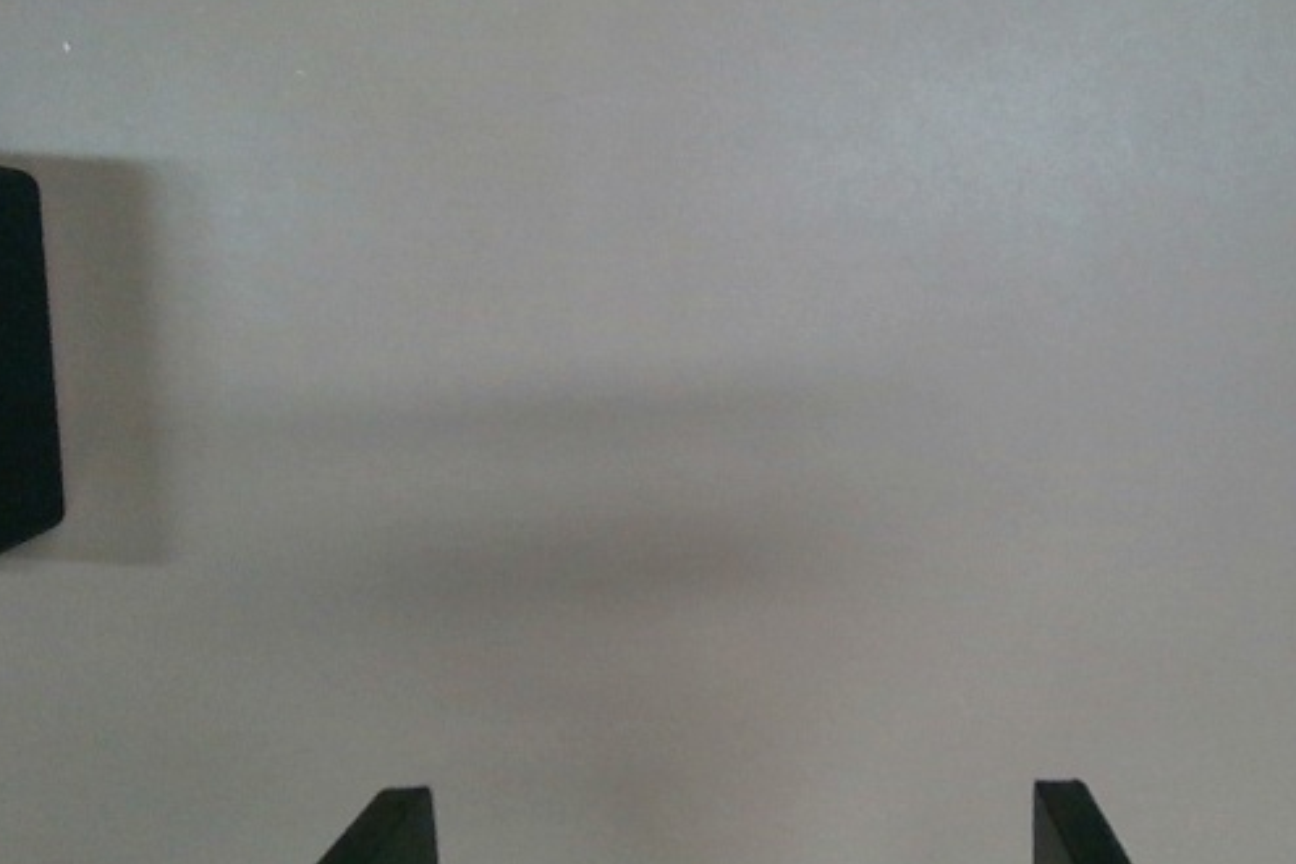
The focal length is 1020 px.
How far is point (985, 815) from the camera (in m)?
0.661
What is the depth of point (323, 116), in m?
0.592
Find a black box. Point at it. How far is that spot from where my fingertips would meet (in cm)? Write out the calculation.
Where the fingertips would meet: pixel (735, 799), depth ≈ 16.4 cm
Black box: pixel (6, 388), depth ≈ 57.4 cm
Ahead = object depth - fingertip depth = 57.4 - 16.4 = 41.0 cm
Right of the fingertips ≈ -44.5 cm
Down from the fingertips ≈ -8.4 cm
Total distance = √(ahead² + right² + down²) = √(41.0² + (-44.5)² + (-8.4)²) = 61.1 cm
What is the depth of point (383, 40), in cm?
58.4
